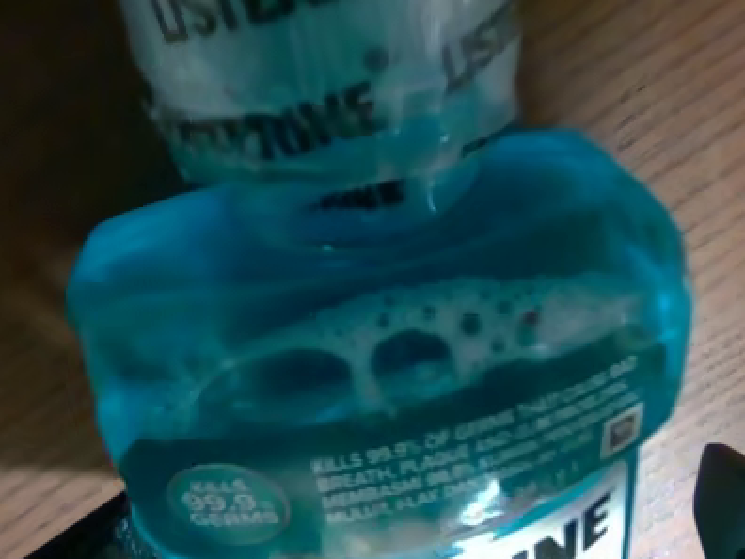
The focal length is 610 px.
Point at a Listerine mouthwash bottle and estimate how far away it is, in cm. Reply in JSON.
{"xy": [380, 320], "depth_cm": 5.8}
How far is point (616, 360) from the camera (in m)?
0.064
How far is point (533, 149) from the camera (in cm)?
6.7
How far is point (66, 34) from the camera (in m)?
0.070
